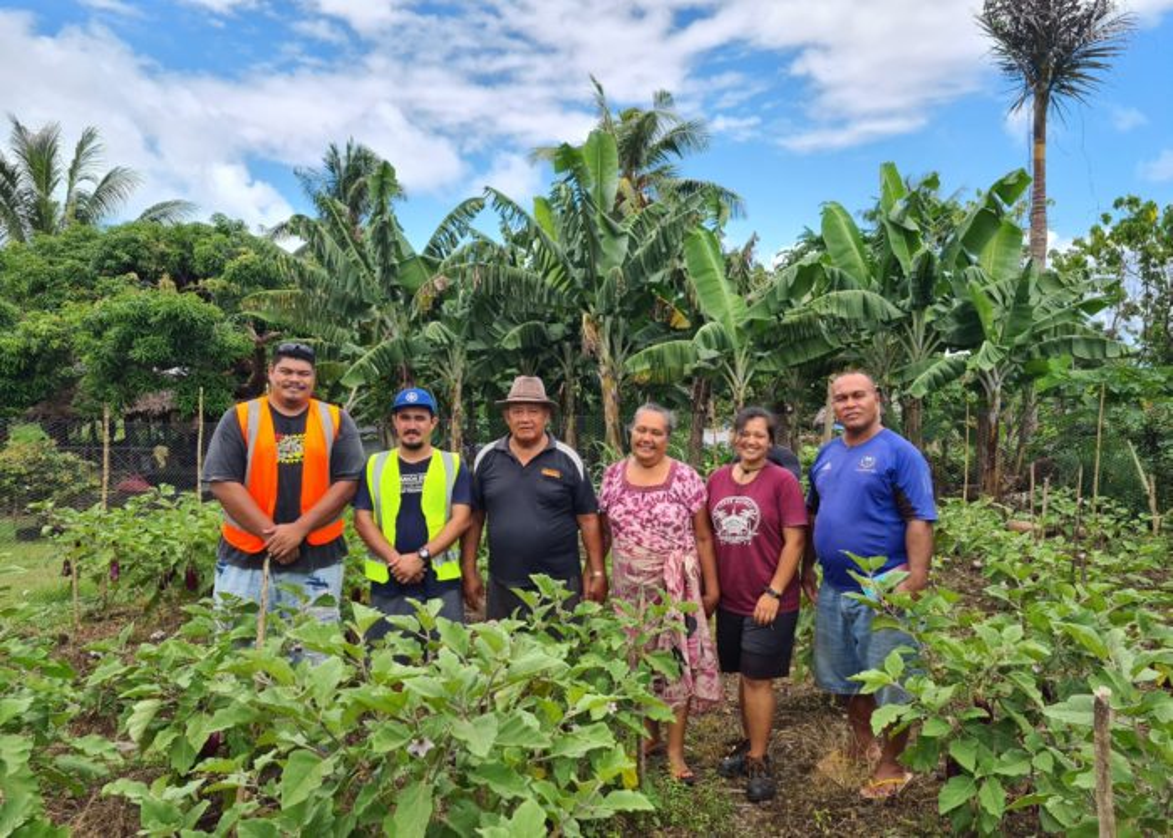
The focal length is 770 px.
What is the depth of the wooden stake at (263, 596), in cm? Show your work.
Edges: (267, 556), (260, 647)
Real size: about 25.1 cm
Size in the image = sqrt((267 - 260)^2 + (647 - 556)^2) = 91 px
Depth = focal length * real size / size in the image = 770 * 25.1 / 91 = 212.4 cm
